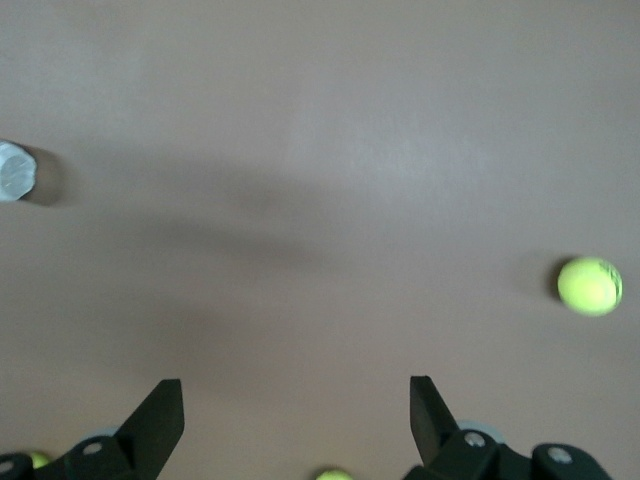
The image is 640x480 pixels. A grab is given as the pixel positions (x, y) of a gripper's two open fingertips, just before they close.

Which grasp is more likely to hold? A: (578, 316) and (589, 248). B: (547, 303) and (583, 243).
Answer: A

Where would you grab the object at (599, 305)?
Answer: [[564, 311], [603, 252]]

